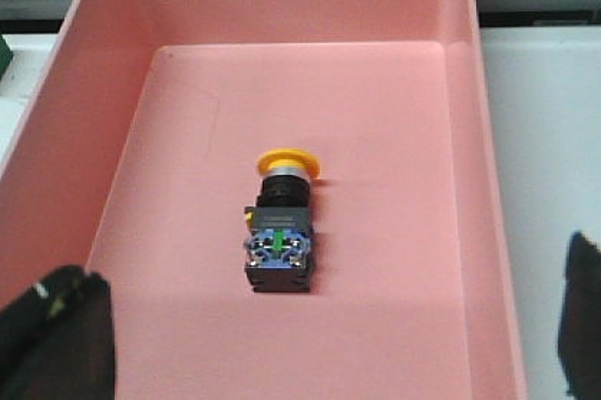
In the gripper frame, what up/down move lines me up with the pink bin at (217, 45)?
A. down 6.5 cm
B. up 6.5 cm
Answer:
A
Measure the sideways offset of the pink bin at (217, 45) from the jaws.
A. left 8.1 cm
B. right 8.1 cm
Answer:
A
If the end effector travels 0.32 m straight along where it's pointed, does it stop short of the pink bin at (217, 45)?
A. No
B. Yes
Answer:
B
